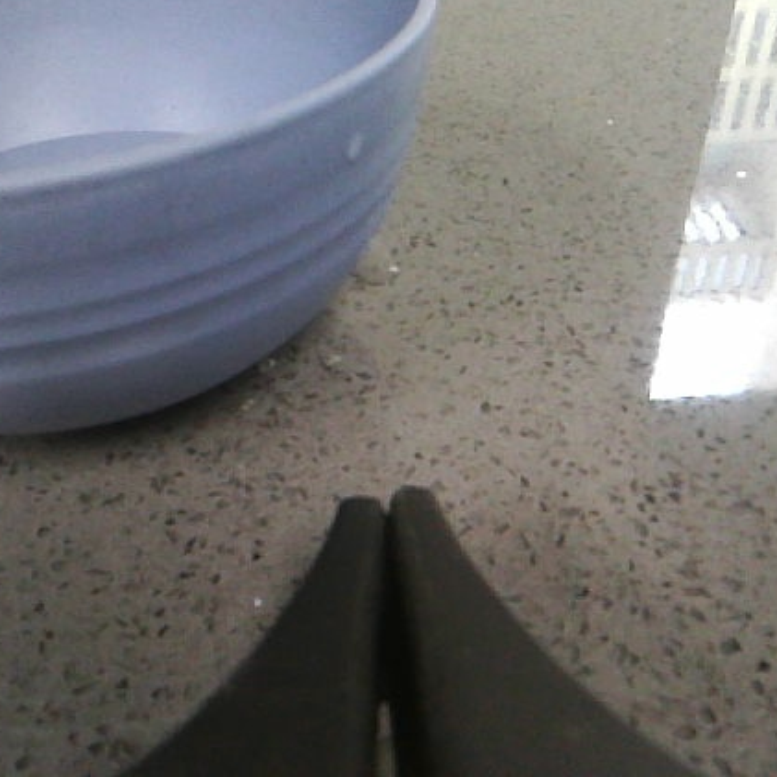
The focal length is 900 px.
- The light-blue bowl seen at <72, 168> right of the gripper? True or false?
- false
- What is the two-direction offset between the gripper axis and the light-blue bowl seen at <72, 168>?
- left: 39 mm, up: 49 mm
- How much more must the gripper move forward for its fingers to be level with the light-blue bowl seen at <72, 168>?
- approx. 10 mm
